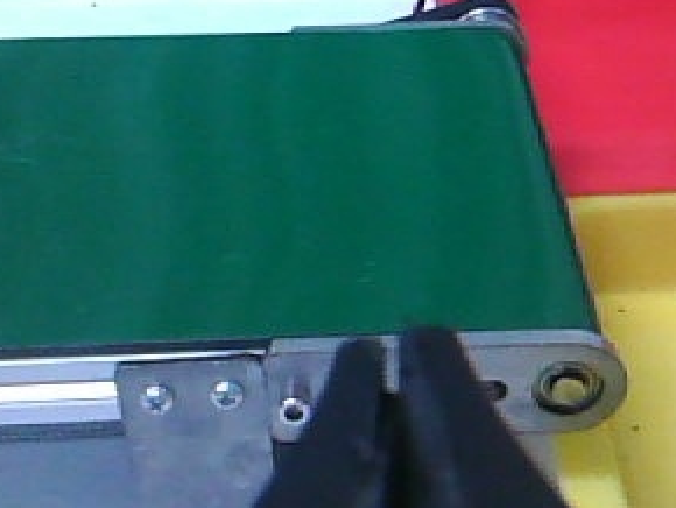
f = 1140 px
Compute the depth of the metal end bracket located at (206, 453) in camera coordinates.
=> about 275 millimetres
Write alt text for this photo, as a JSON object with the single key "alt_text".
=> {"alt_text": "A robot gripper's dark fingers in front of the end of an empty green conveyor belt, with red and yellow surfaces at the right."}
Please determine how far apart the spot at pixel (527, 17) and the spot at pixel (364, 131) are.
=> about 230 millimetres
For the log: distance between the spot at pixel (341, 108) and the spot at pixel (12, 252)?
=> about 105 millimetres
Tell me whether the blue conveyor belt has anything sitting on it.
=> The belt is green, and nothing is on it.
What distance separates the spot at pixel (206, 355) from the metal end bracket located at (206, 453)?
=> about 27 millimetres
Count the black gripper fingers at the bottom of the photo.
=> Two
